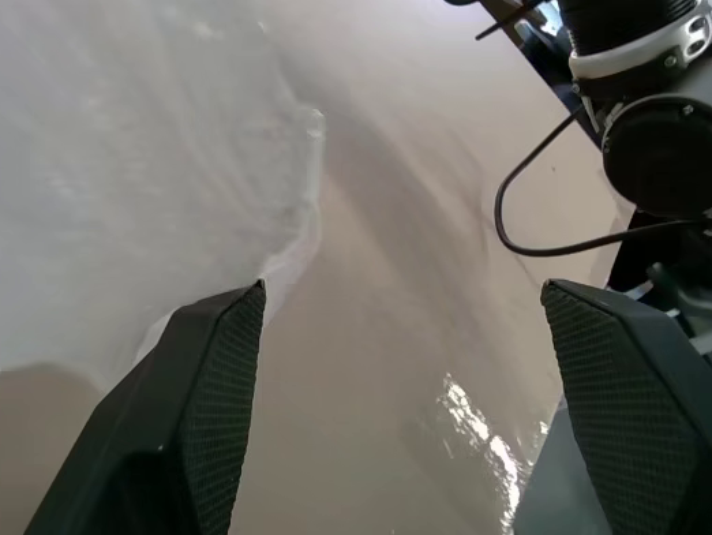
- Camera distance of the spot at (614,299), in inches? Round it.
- approximately 3 inches
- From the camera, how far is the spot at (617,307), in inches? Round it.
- approximately 3 inches
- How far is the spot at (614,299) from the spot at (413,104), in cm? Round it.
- approximately 34 centimetres
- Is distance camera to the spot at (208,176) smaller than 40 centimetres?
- yes
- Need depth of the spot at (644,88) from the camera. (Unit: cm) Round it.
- approximately 25 centimetres
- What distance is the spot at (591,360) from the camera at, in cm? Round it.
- approximately 8 centimetres
